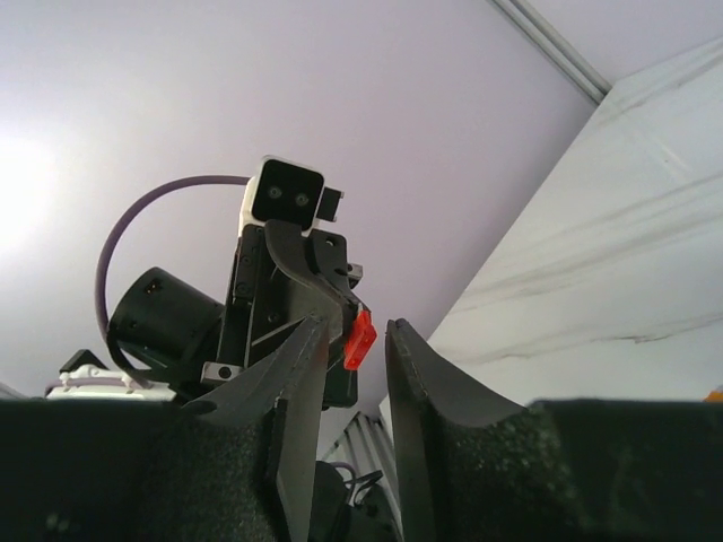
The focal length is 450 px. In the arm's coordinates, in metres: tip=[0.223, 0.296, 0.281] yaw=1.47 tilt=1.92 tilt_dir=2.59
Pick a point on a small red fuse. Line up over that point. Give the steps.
Small red fuse: at (363, 338)
Spot straight below the gripper: (359, 336)
Offset right in the image ≈ 0.000 m
Offset up in the image ≈ -0.001 m
Image right, in the arm's axes = (cos(yaw), sin(yaw)) = (cos(1.47), sin(1.47)) = (0.101, 0.995)
Image up, in the arm's axes = (-sin(yaw), cos(yaw)) = (-0.995, 0.101)
Move = offset right · image right + offset up · image up = 0.000 · (0.101, 0.995) + (-0.001) · (-0.995, 0.101) = (0.001, 0.000) m
Goal = tip + move = (0.223, 0.296) + (0.001, 0.000) = (0.224, 0.296) m
Length of the move = √(0.001² + 0.000²) = 0.001 m
Lined up already (within 0.02 m)? 0.001 < 0.02, so yes
